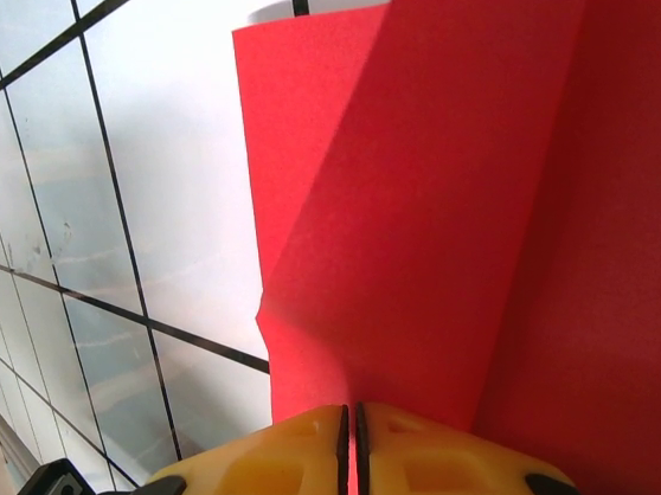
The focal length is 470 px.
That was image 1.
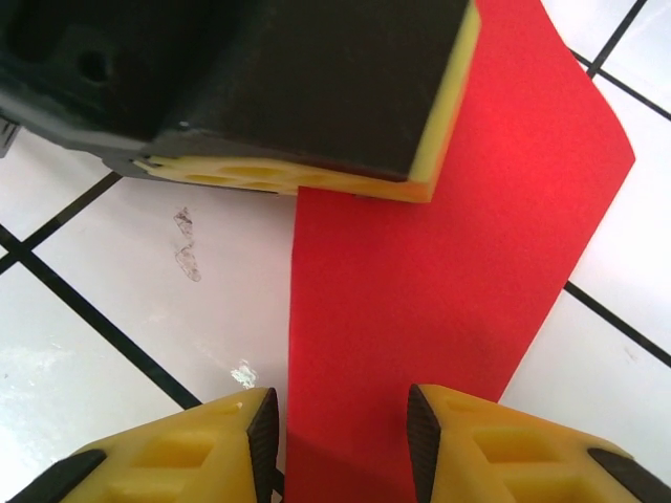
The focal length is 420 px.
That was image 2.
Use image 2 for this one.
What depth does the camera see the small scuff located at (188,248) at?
Roughly 0.122 metres

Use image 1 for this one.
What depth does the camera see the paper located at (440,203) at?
Roughly 0.071 metres

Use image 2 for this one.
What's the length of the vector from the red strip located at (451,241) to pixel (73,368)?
Roughly 0.110 metres

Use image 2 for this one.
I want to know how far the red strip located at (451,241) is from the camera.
Roughly 0.125 metres

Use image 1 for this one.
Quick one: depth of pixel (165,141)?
Roughly 0.130 metres

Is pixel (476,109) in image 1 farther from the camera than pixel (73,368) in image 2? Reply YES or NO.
NO

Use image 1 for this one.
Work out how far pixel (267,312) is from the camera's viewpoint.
Roughly 0.108 metres

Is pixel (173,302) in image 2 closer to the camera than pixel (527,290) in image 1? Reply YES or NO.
NO

